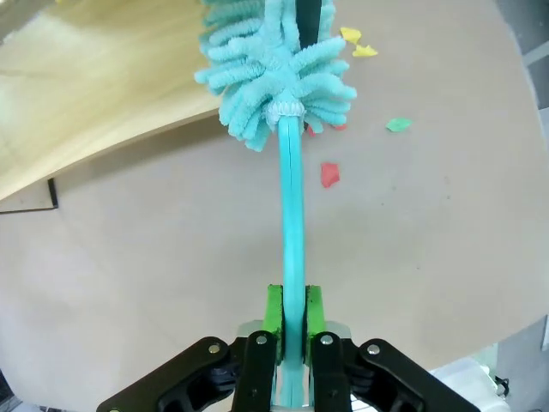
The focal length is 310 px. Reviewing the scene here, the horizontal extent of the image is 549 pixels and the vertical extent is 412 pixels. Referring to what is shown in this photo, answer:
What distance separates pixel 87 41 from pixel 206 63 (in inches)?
5.33

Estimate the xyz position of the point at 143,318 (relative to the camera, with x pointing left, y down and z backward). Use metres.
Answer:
(0.195, 0.159, -0.418)

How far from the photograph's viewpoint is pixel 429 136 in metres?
0.371

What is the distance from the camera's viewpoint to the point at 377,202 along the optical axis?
38.4cm

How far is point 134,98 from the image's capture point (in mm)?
230

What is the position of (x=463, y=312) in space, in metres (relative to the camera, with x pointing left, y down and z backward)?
(-0.286, 0.149, -0.388)

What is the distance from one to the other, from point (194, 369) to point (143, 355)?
1.372ft

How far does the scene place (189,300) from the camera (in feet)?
1.347

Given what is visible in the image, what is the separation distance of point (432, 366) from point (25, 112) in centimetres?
63.5

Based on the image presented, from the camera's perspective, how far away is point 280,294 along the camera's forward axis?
0.133m

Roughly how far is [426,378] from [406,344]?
377 mm

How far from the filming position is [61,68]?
0.762 ft

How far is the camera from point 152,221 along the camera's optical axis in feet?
1.326

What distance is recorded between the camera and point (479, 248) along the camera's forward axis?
37.9cm

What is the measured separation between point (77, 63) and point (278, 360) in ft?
0.989

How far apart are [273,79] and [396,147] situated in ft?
0.989

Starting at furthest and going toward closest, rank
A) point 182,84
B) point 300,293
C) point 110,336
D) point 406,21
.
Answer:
point 110,336 → point 406,21 → point 182,84 → point 300,293

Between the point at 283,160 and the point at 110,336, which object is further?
the point at 110,336

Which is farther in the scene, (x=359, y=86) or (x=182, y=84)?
(x=359, y=86)

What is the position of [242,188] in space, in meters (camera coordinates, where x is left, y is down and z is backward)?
(0.040, -0.031, -0.393)

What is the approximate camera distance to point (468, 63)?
0.356 meters

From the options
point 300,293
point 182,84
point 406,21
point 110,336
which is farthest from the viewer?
point 110,336

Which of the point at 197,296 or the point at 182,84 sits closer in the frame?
the point at 182,84
